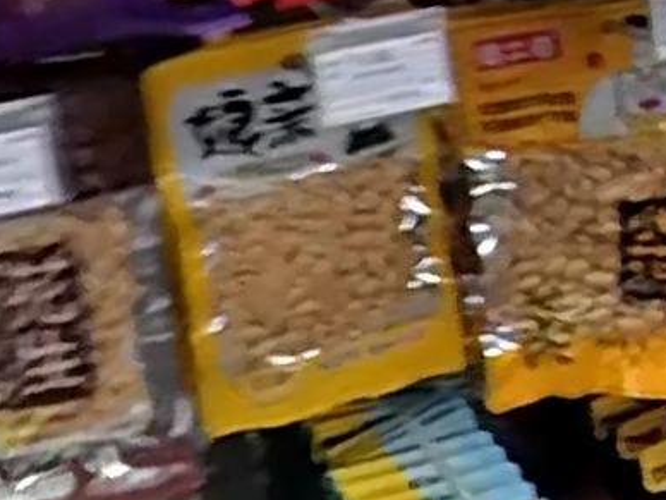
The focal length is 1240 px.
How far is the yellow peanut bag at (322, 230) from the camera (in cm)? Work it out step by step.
Edges: (270, 28), (343, 408)
Actual size ≈ 21.1 cm
Size in pixels = √((343 − 270)² + (408 − 28)²) = 387 px
Distance from the camera = focal length × actual size ÷ size in pixels = 1240 × 21.1 ÷ 387 = 67.6 cm
